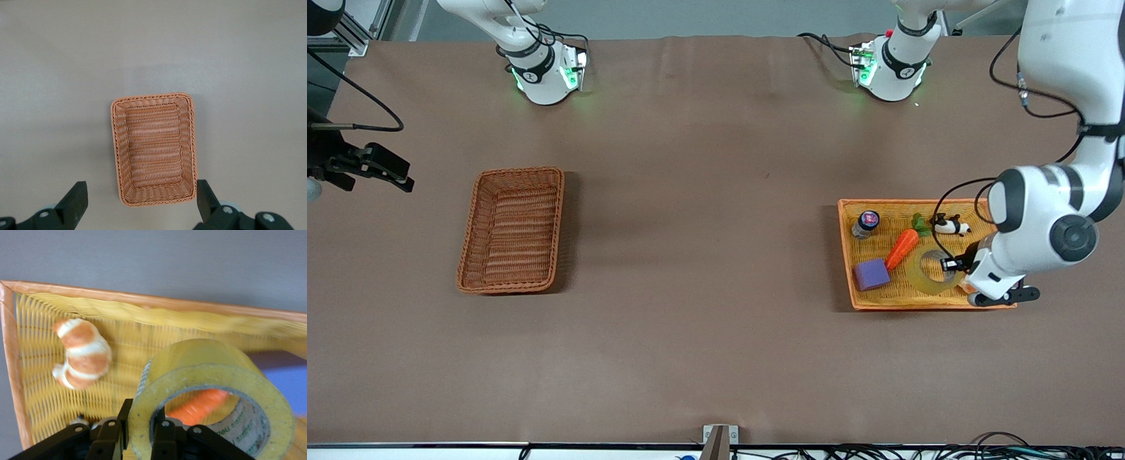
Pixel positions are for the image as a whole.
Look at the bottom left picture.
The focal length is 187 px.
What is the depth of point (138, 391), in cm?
12.6
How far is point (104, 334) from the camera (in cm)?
26.4
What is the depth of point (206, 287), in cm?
24.6
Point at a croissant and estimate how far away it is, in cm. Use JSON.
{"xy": [81, 353], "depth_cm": 22.2}
